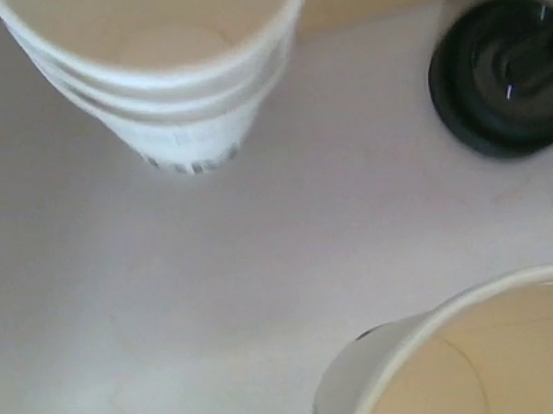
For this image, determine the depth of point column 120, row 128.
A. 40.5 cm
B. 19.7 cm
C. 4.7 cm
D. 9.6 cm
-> B
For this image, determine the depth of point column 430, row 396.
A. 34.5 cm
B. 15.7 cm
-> B
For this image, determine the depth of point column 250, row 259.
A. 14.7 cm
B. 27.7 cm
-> B
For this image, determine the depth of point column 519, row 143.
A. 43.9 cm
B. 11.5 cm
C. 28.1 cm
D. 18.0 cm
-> C
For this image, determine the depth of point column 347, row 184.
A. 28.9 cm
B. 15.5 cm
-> A
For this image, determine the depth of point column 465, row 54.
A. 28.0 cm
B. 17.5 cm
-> A
